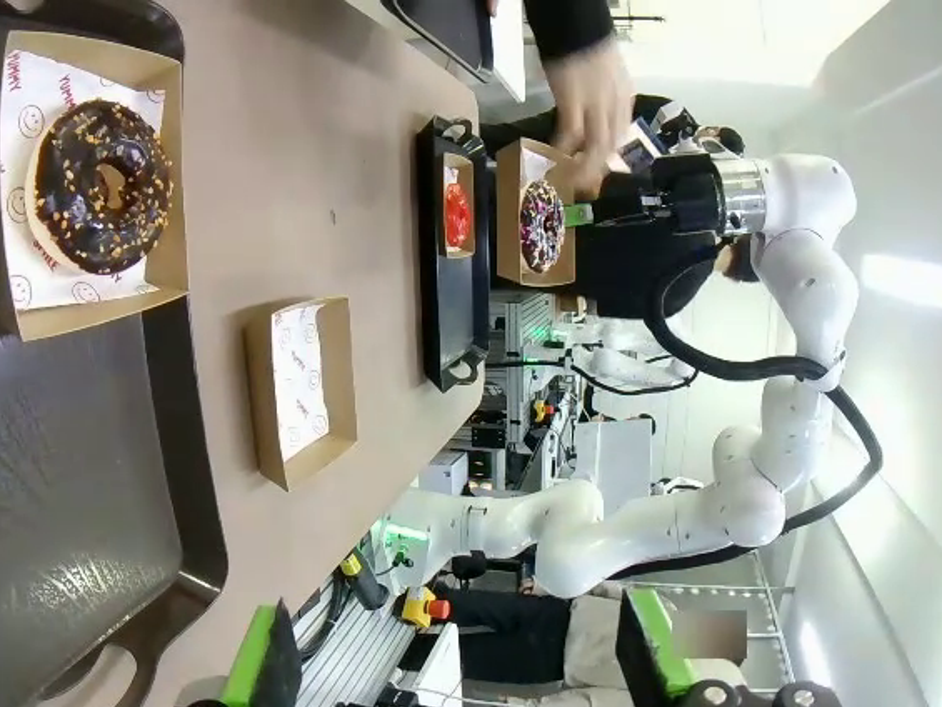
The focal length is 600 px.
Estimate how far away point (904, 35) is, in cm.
217.4
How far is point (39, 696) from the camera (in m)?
0.238
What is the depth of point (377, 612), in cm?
106.8
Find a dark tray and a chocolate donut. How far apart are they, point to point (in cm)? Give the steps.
Dark tray: at (455, 284), depth ≈ 93.7 cm
Chocolate donut: at (100, 232), depth ≈ 24.4 cm
Difference across the image ≈ 18.1 cm
Depth difference = 93.7 - 24.4 = 69.3 cm
Straight-line distance = sqrt(difference across the image^2 + depth difference^2) = sqrt(18.1^2 + 69.3^2) = 71.6 cm
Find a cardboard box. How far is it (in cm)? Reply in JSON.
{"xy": [144, 70], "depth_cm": 26.8}
